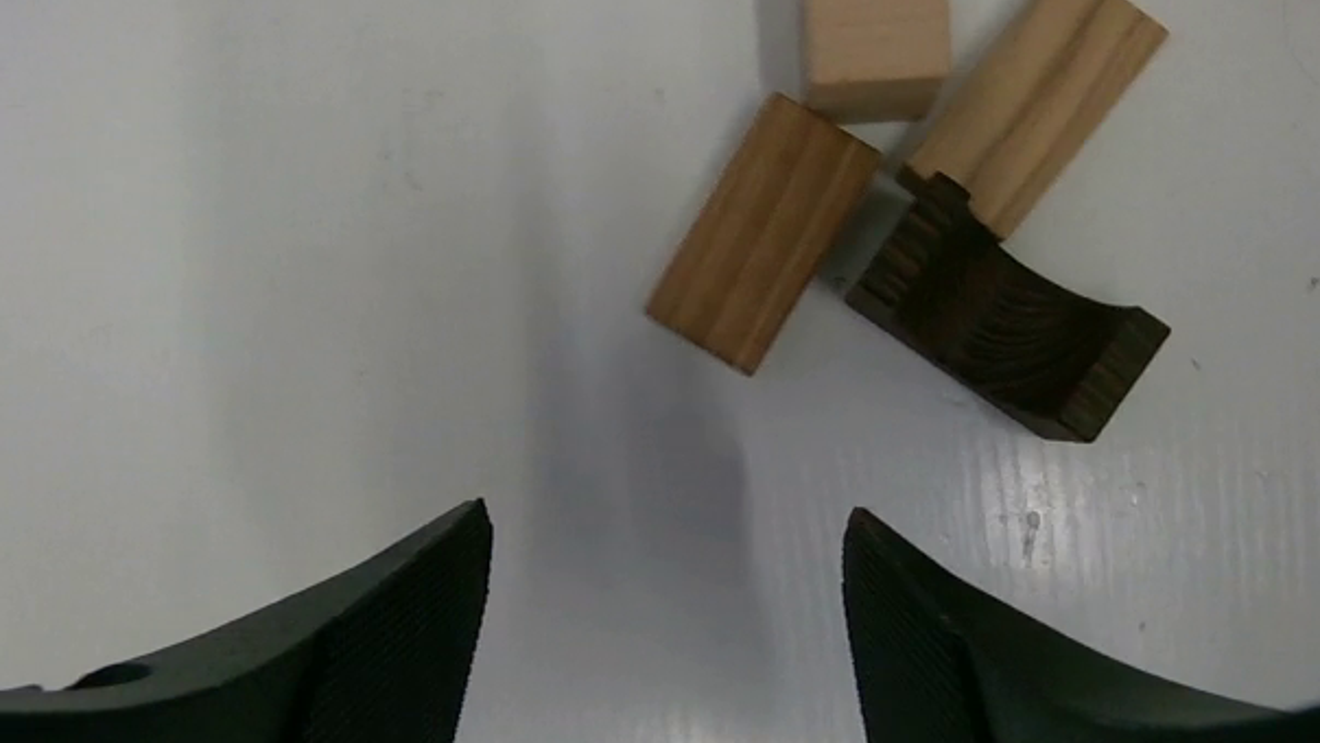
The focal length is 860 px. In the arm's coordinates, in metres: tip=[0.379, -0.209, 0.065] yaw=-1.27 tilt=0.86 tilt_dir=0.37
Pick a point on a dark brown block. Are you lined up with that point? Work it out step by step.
Dark brown block: at (1052, 355)
Where the gripper would land if lowered straight down: (694, 491)
Error right in the image ≈ 0.080 m
Error up in the image ≈ 0.033 m
Image right, in the arm's axes = (cos(yaw), sin(yaw)) = (cos(-1.27), sin(-1.27)) = (0.296, -0.955)
Image up, in the arm's axes = (-sin(yaw), cos(yaw)) = (0.955, 0.296)
Move = error right · image right + error up · image up = 0.080 · (0.296, -0.955) + 0.033 · (0.955, 0.296) = (0.055, -0.067) m
Goal = tip + move = (0.379, -0.209) + (0.055, -0.067) = (0.434, -0.276) m
Distance to move = √(0.055² + (-0.067)²) = 0.087 m
Lined up (within 0.02 m)? 0.087 ≥ 0.02, so no
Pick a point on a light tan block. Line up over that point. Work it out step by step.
Light tan block: at (1061, 68)
Where the gripper would land if lowered straight down: (694, 491)
Error right in the image ≈ 0.081 m
Error up in the image ≈ 0.097 m
Image right, in the arm's axes = (cos(yaw), sin(yaw)) = (cos(-1.27), sin(-1.27)) = (0.296, -0.955)
Image up, in the arm's axes = (-sin(yaw), cos(yaw)) = (0.955, 0.296)
Move = error right · image right + error up · image up = 0.081 · (0.296, -0.955) + 0.097 · (0.955, 0.296) = (0.117, -0.049) m
Goal = tip + move = (0.379, -0.209) + (0.117, -0.049) = (0.496, -0.258) m
Distance to move = √(0.117² + (-0.049)²) = 0.127 m
Already lined up (within 0.02 m)? 0.127 ≥ 0.02, so no
